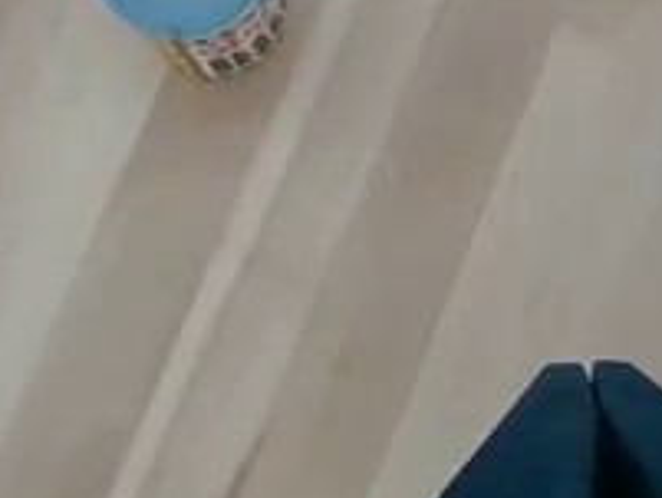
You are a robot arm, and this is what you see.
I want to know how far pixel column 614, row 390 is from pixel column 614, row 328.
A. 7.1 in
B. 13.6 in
B
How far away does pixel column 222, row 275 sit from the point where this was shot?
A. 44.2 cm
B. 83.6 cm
A
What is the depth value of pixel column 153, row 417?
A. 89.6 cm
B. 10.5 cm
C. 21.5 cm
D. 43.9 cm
D
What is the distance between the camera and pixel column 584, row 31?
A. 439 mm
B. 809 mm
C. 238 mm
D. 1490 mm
A
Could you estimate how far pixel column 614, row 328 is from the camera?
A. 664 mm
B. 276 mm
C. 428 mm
C
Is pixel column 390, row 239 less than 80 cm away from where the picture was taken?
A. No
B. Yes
B
